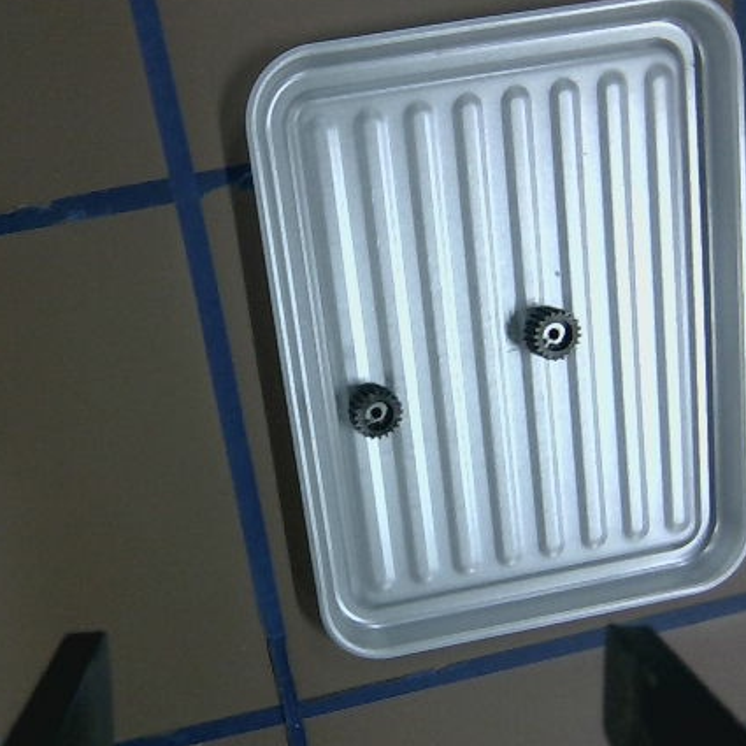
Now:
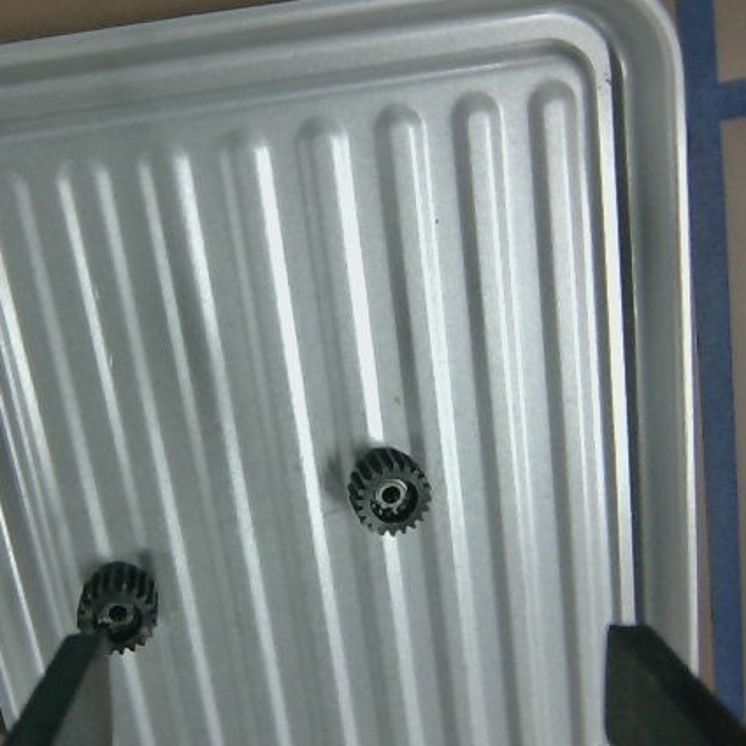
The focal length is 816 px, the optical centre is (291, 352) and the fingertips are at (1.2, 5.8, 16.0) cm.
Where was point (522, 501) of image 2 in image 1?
[634, 343]
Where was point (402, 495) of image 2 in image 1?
[561, 334]
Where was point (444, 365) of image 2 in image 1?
[587, 250]
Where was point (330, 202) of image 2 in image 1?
[520, 141]
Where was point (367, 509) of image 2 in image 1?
[540, 342]
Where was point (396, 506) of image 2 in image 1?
[557, 341]
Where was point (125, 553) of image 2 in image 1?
[377, 376]
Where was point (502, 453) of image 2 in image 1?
[622, 311]
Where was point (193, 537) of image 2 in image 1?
[420, 366]
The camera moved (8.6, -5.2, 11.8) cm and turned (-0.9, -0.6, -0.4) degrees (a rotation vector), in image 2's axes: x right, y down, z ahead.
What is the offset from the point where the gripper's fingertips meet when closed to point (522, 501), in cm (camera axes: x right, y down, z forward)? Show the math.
Match in image 1: (634, 343)
Lens distortion: small
Corrected for the turn = (634, 343) rotated by (0.9, 0.6, 0.4) degrees = (644, 333)
Disparity in y = 333 - 501 = -168 px
Pixels from centre = 333 - 352 = -19 px
Depth = (focal length * move down - pixels from centre * move ahead) / disparity = (816 * (-5.2) - (-19) * 11.8) / (-168) = (-4243.2 - (-224.2)) / (-168) = -4019 / (-168) = 23.9 cm
Right of the camera = (x - centre x) * depth / focal length = (522 - 291) * 23.9 / 816 = 6.8 cm
Down from the camera = (y - centre y) * depth / focal length = (501 - 352) * 23.9 / 816 = 4.4 cm
Offset = (right, down, depth) - fingertips = (6.8, 4.4, 23.9) - (1.2, 5.8, 16.0) = (5.6, -1.4, 7.9) cm
Between the fingers? no
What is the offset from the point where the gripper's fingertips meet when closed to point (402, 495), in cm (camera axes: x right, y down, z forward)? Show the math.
Match in image 1: (561, 334)
Lens distortion: small
Corrected for the turn = (561, 334) rotated by (0.9, 0.6, 0.4) degrees = (571, 323)
Disparity in y = 323 - 495 = -172 px
Pixels from centre = 323 - 352 = -29 px
Depth = (focal length * move down - pixels from centre * move ahead) / disparity = (816 * (-5.2) - (-29) * 11.8) / (-172) = (-4243.2 - (-342.2)) / (-172) = -3901 / (-172) = 22.7 cm
Right of the camera = (x - centre x) * depth / focal length = (402 - 291) * 22.7 / 816 = 3.1 cm
Down from the camera = (y - centre y) * depth / focal length = (495 - 352) * 22.7 / 816 = 4.0 cm
Offset = (right, down, depth) - fingertips = (3.1, 4.0, 22.7) - (1.2, 5.8, 16.0) = (1.9, -1.8, 6.7) cm
Between the fingers? no
